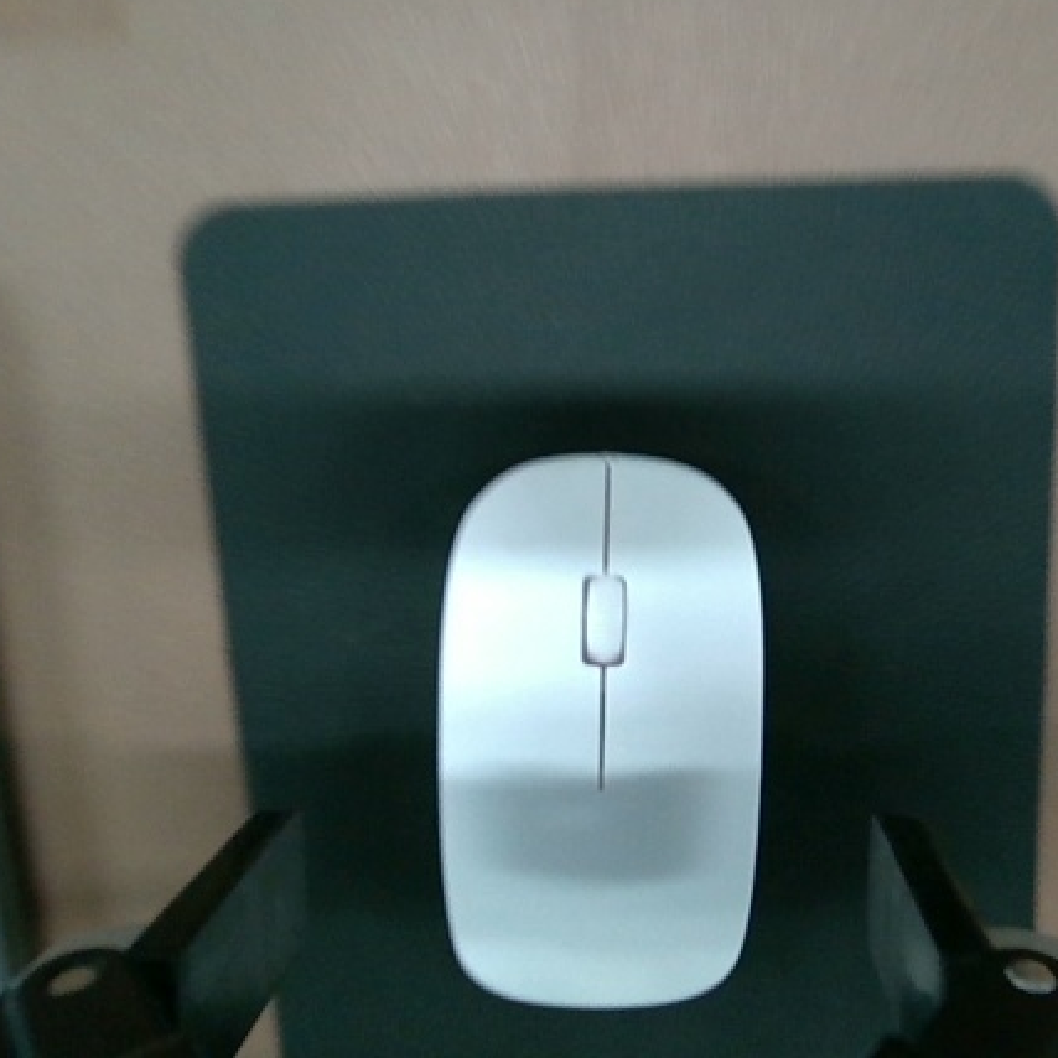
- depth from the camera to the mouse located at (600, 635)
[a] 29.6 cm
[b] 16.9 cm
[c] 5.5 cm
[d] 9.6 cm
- b
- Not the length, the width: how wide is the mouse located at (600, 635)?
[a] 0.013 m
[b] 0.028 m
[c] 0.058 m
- c
